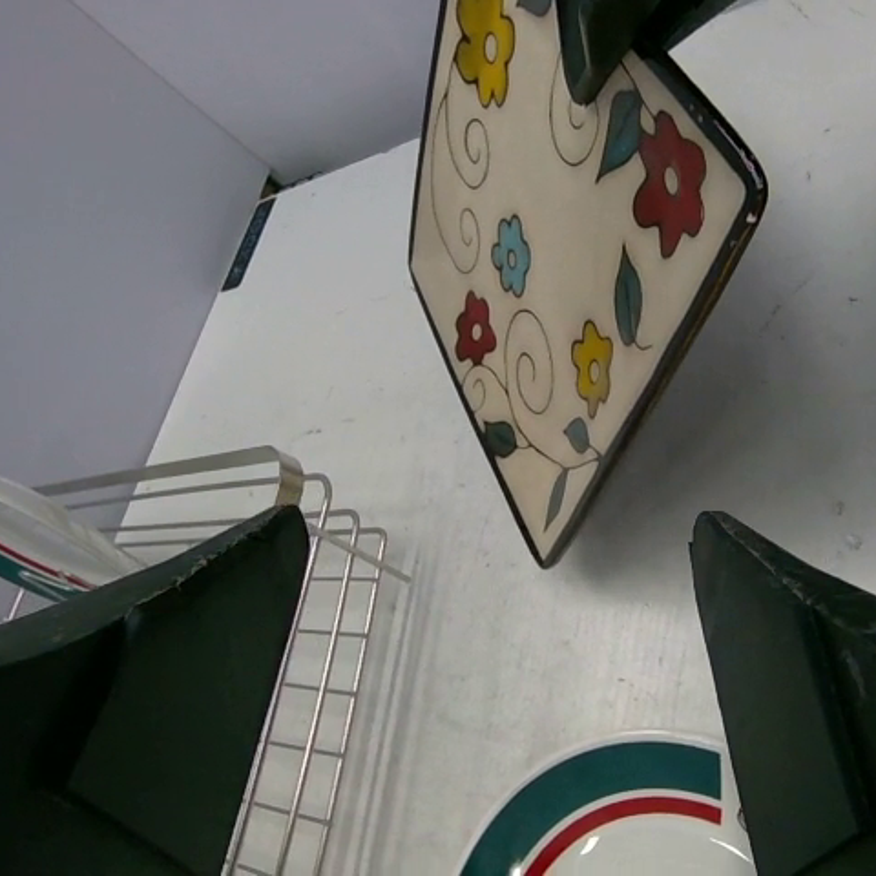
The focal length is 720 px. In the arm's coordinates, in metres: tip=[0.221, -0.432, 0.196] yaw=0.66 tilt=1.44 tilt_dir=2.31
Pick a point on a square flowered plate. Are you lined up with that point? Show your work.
Square flowered plate: pixel (581, 232)
Spot straight below the gripper: (759, 684)
Gap right in the image ≈ -0.002 m
Gap up in the image ≈ 0.132 m
Image right, in the arm's axes = (cos(yaw), sin(yaw)) = (cos(0.66), sin(0.66)) = (0.790, 0.613)
Image up, in the arm's axes = (-sin(yaw), cos(yaw)) = (-0.613, 0.790)
Move = gap right × image right + gap up × image up = -0.002 × (0.790, 0.613) + 0.132 × (-0.613, 0.790) = (-0.082, 0.103) m
Goal = tip + move = (0.221, -0.432) + (-0.082, 0.103) = (0.139, -0.329) m
Length of the move = √((-0.082)² + 0.103²) = 0.132 m
Lined up (within 0.02 m)? 0.132 ≥ 0.02, so no
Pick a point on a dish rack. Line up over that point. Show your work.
Dish rack: pixel (318, 774)
Spot straight below the gripper: (759, 684)
Gap right in the image ≈ -0.245 m
Gap up in the image ≈ -0.021 m
Image right, in the arm's axes = (cos(yaw), sin(yaw)) = (cos(0.66), sin(0.66)) = (0.790, 0.613)
Image up, in the arm's axes = (-sin(yaw), cos(yaw)) = (-0.613, 0.790)
Move = gap right × image right + gap up × image up = -0.245 × (0.790, 0.613) + (-0.021) × (-0.613, 0.790) = (-0.181, -0.167) m
Goal = tip + move = (0.221, -0.432) + (-0.181, -0.167) = (0.040, -0.599) m
Length of the move = √((-0.181)² + (-0.167)²) = 0.246 m
Lined up before moving (within 0.02 m)? 0.246 ≥ 0.02, so no
